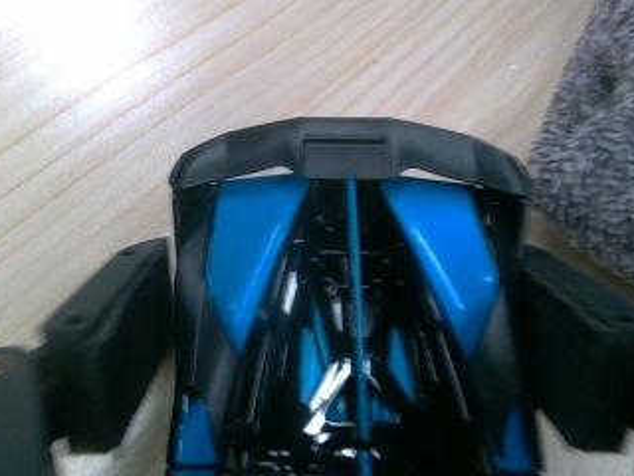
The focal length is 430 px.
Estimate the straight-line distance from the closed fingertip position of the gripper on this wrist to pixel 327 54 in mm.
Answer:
75

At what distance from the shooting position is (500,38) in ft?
0.497

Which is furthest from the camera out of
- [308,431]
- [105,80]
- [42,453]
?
[105,80]

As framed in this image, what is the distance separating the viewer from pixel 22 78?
0.131 meters

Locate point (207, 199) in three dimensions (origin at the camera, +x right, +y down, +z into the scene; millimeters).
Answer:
(-20, -7, 77)

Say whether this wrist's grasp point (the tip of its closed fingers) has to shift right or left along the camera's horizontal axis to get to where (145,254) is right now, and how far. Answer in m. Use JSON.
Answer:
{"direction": "left", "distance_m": 0.036}

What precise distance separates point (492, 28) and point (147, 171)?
12.6cm

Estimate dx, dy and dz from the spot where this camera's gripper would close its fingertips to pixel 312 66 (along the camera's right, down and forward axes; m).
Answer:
(-0.003, -0.064, 0.027)

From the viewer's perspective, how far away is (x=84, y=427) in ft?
0.206

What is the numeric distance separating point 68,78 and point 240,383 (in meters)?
0.118

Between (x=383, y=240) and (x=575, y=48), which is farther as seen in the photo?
(x=575, y=48)

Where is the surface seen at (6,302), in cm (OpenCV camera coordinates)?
(-7.7, 1.6, 10.0)

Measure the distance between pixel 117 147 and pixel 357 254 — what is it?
3.32 inches

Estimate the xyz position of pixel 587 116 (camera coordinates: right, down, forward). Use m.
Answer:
(0.076, -0.034, 0.126)

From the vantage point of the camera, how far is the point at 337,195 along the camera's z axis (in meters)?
0.079

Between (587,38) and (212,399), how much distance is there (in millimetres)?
163

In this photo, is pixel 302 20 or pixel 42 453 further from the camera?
pixel 302 20

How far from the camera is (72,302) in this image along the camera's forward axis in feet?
0.224

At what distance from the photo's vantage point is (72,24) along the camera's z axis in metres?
0.142

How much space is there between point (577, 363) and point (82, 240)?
111mm

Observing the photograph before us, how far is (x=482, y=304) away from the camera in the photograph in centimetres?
7.5

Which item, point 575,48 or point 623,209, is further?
point 575,48

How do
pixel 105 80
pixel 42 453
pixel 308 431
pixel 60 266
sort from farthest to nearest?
1. pixel 105 80
2. pixel 60 266
3. pixel 308 431
4. pixel 42 453

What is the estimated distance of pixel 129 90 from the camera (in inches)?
5.16

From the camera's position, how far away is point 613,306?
68 millimetres

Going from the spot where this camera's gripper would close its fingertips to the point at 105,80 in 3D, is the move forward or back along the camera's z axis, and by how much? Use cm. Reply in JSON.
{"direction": "forward", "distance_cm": 1.8}

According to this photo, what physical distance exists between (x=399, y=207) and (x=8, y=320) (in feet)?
0.312
